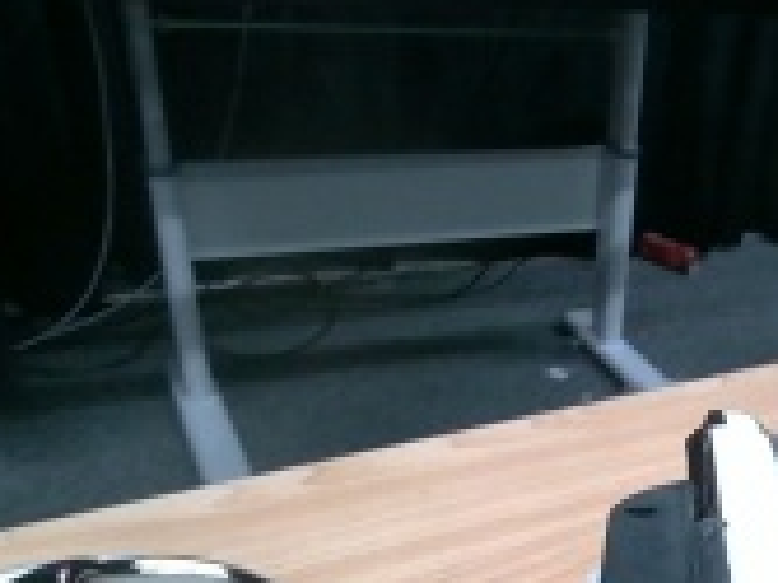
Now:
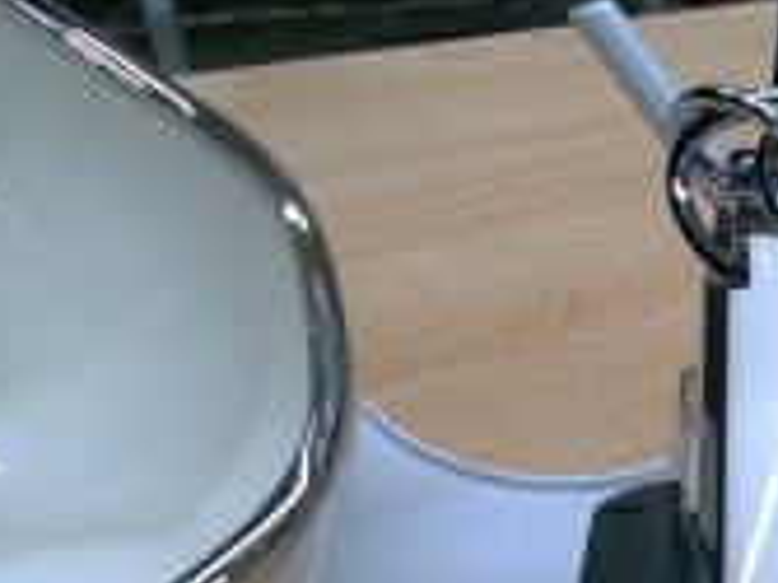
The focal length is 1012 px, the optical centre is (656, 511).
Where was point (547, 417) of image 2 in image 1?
out of view
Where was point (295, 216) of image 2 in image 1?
out of view
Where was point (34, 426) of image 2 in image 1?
out of view
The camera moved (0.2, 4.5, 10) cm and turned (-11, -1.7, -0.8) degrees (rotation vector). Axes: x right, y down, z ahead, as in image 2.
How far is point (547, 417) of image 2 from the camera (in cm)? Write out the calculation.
In image 1: out of view, so can't triangulate
Depth ≈ 25.4 cm
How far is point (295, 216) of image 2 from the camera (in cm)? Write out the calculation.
In image 1: out of view, so can't triangulate
Depth ≈ 15.3 cm
